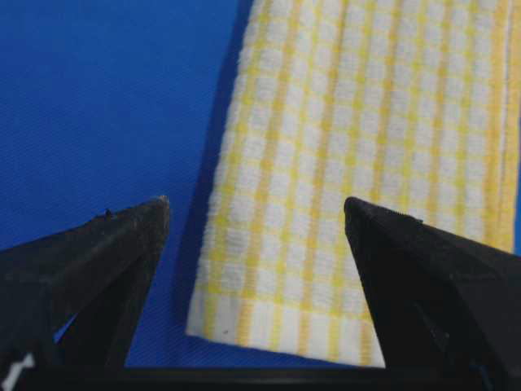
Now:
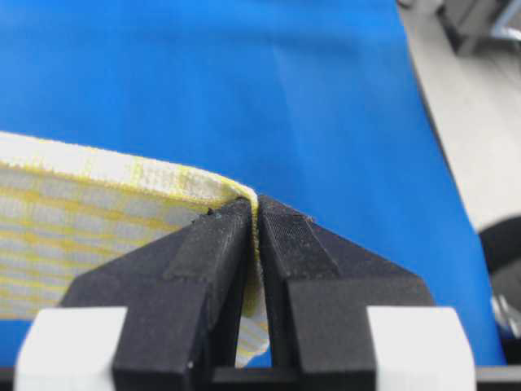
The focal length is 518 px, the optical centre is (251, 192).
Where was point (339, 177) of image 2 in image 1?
out of view
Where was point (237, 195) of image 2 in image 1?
moved
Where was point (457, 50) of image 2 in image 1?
out of view
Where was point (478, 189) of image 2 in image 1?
out of view
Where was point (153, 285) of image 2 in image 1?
on the gripper
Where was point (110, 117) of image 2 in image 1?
out of view
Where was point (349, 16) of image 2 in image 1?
out of view
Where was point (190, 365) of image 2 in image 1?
on the gripper
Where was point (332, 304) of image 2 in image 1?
on the gripper
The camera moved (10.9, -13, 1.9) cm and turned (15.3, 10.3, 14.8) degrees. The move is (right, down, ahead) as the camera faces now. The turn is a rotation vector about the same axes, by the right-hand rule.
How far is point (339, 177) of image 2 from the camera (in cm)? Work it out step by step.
In image 1: out of view, so can't triangulate
Estimated depth ≈ 37.0 cm
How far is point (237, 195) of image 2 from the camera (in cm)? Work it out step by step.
In image 1: it moved, so can't triangulate
Estimated depth ≈ 14.8 cm
